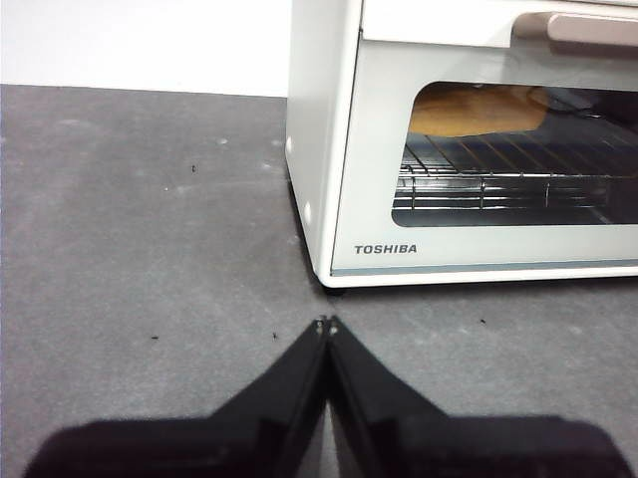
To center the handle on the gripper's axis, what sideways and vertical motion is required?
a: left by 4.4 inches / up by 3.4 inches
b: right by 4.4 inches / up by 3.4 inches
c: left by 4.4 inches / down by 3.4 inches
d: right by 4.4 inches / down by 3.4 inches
b

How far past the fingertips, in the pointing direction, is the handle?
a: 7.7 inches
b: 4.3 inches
b

